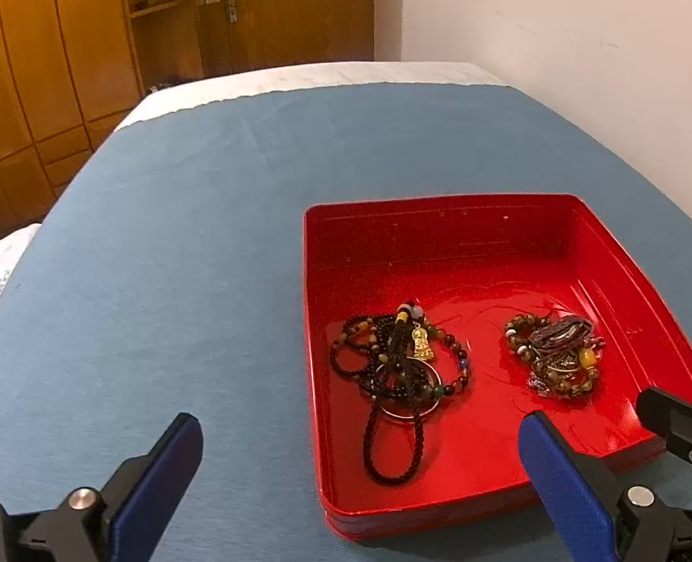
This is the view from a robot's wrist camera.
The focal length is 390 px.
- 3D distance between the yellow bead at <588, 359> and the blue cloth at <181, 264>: 14.4 in
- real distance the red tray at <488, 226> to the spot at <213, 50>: 96.0 in
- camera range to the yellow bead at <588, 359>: 9.7 in
